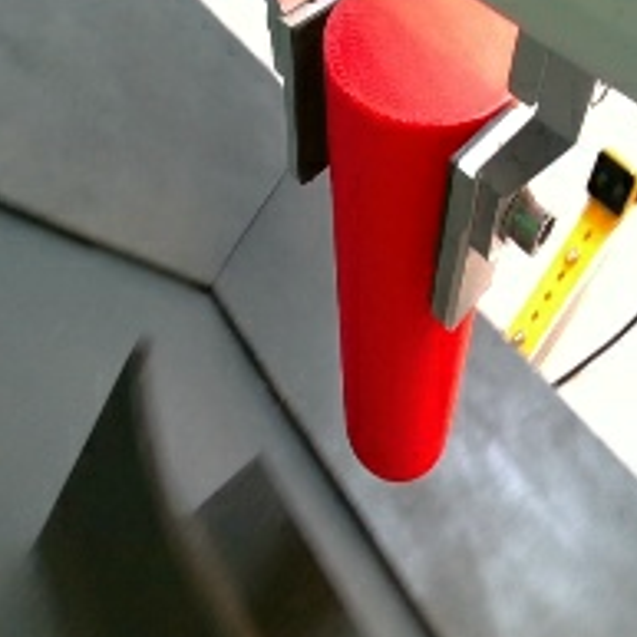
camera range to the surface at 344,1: 13 cm.
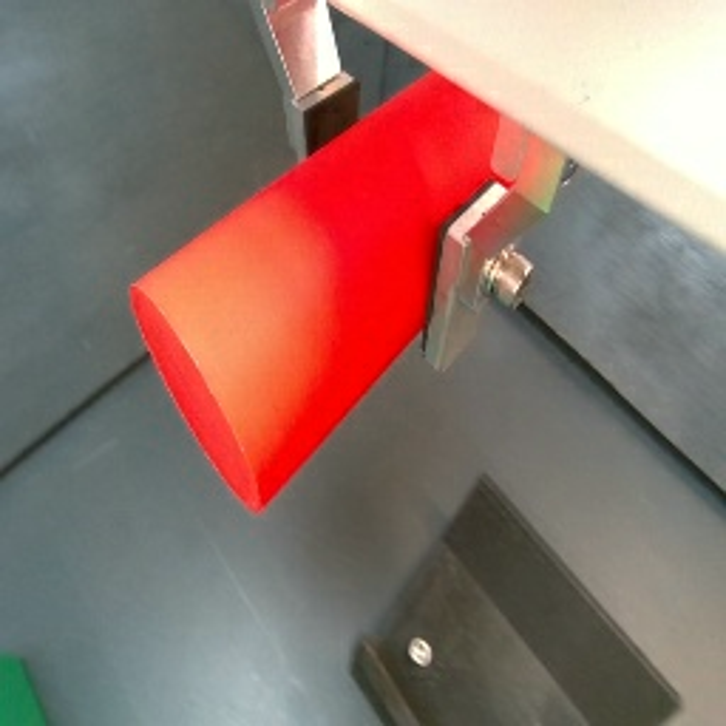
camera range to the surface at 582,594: 23 cm.
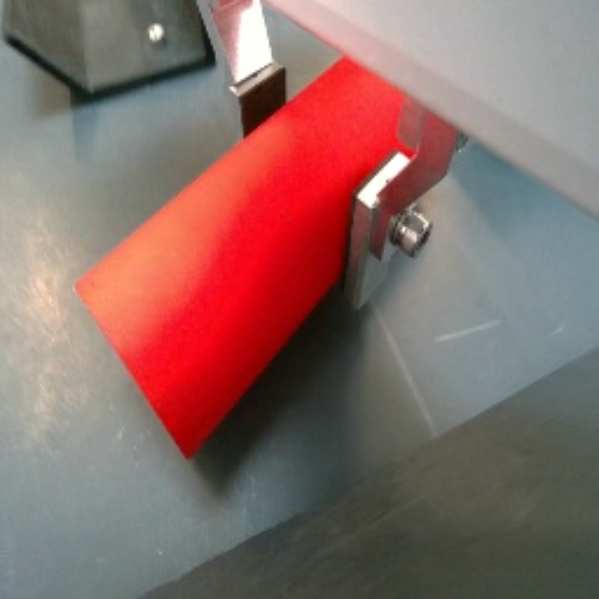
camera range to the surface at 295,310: 13 cm.
